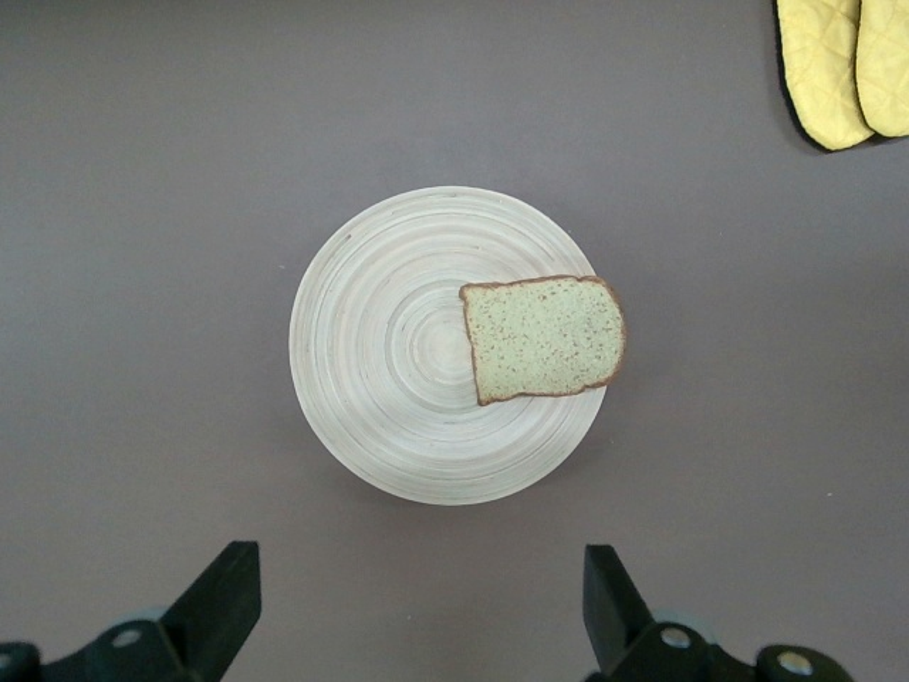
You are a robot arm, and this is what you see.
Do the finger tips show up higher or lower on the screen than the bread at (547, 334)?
The finger tips are lower in the picture.

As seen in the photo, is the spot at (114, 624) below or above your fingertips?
In the photo, the spot at (114, 624) is below the fingertips.

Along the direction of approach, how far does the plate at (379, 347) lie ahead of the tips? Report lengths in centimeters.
37.7 centimeters in the pointing direction.

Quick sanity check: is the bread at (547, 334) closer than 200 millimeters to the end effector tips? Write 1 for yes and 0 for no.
0

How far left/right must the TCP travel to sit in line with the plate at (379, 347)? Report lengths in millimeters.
Maybe 67 millimeters to the left.

